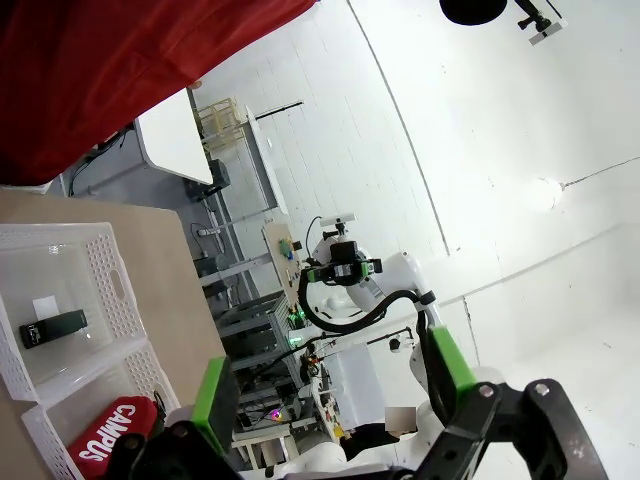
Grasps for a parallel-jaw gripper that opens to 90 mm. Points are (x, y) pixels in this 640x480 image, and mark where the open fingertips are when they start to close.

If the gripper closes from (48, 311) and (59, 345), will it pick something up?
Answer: Yes

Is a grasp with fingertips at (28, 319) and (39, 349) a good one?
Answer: Yes

